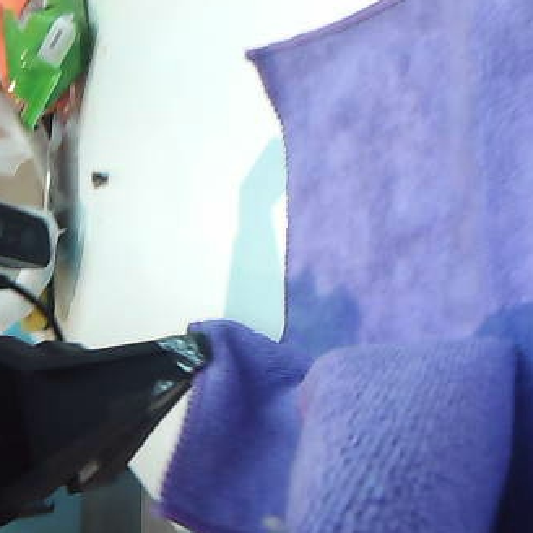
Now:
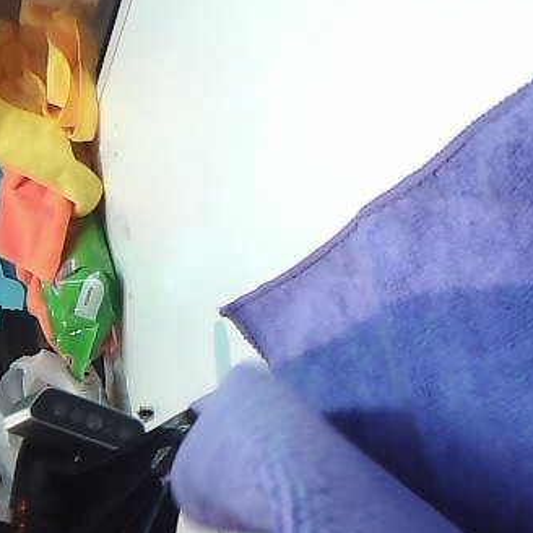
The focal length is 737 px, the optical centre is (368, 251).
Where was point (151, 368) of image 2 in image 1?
[117, 129]
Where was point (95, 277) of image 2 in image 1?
[67, 19]
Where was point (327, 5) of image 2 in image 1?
out of view
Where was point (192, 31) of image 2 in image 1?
out of view
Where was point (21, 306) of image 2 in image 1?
out of view
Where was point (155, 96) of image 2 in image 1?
out of view
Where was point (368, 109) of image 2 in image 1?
out of view
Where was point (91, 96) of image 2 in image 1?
out of view
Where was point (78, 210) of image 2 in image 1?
out of view
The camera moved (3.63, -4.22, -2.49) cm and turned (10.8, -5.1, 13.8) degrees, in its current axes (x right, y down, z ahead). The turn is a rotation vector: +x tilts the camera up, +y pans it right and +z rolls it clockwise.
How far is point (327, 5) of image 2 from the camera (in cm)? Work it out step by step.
Match in image 1: out of view, so can't triangulate
Depth ~ 27.9 cm
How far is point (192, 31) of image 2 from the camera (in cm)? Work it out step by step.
Match in image 1: out of view, so can't triangulate
Depth ~ 44.2 cm
